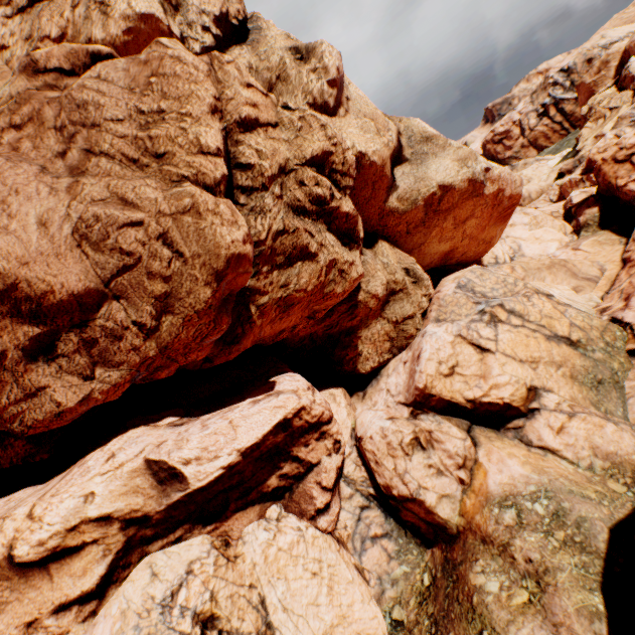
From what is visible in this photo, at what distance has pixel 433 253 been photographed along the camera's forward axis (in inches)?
599

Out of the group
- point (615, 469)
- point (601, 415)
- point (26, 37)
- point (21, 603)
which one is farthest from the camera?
point (26, 37)

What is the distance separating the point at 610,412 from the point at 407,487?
23.1ft

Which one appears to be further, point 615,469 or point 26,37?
point 26,37

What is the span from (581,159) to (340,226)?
26.3m

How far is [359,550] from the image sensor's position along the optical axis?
11266 millimetres

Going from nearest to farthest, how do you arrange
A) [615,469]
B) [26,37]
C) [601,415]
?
[615,469]
[601,415]
[26,37]

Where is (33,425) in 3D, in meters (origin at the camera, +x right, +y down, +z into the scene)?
(-7.00, 2.65, 7.96)

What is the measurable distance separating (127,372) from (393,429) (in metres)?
8.35

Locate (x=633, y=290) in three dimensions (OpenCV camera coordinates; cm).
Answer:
(1315, -114, 1339)

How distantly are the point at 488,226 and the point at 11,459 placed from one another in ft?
64.7

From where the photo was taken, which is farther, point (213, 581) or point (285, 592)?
point (285, 592)

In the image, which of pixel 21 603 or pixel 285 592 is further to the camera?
pixel 285 592

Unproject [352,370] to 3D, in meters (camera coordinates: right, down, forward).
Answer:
(1.58, 2.39, 14.50)

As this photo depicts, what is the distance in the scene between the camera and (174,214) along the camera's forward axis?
713cm

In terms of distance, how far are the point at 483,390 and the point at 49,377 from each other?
12.0m

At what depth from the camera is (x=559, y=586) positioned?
6.88m

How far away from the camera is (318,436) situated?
11.2m

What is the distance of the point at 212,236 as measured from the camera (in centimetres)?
709

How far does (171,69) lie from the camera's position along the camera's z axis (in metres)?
7.92

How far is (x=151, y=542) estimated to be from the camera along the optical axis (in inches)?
333

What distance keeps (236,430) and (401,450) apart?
5.48 metres

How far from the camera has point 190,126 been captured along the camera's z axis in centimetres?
774
